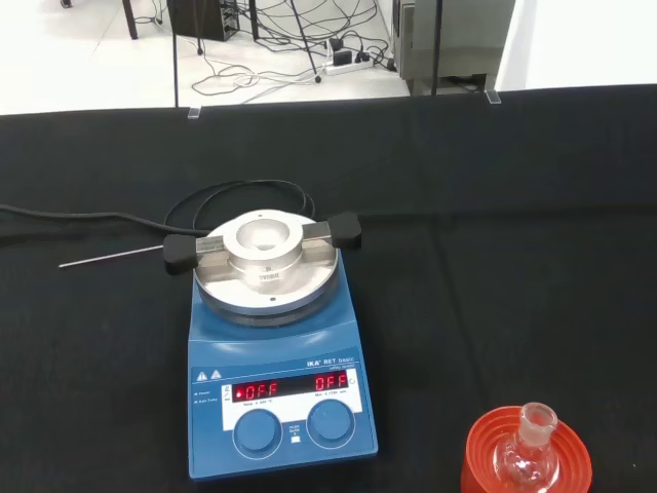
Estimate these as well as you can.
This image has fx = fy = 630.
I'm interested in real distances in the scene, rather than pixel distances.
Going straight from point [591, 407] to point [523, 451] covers 0.142 meters.
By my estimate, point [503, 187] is 0.854 meters from the camera.
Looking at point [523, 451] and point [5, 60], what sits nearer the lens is point [523, 451].
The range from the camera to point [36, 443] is 0.566 meters.
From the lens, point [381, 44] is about 2.935 meters away.
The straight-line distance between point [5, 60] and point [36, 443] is 2.793 meters.
